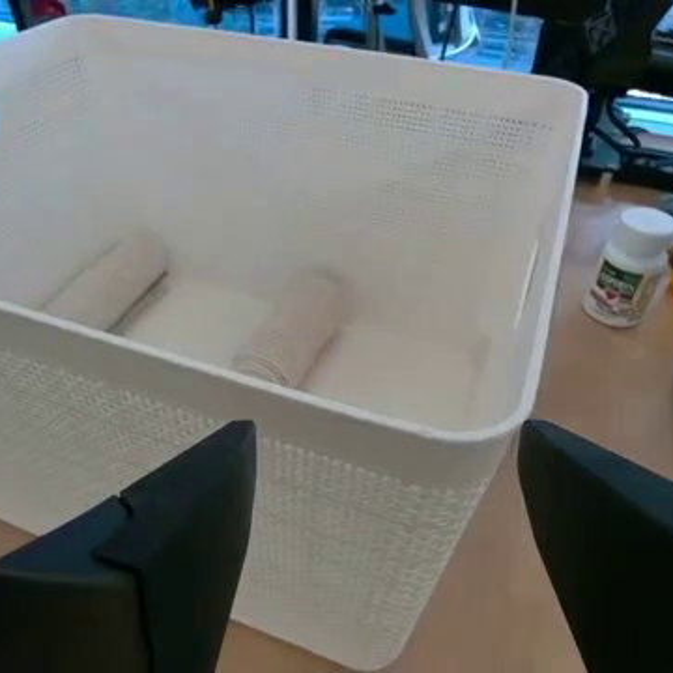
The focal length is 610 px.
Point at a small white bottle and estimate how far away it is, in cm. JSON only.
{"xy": [634, 260], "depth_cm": 49.1}
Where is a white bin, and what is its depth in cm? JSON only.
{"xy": [363, 165], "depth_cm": 43.1}
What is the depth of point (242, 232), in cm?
50.4
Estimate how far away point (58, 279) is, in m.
0.48
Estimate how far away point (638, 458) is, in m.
0.43
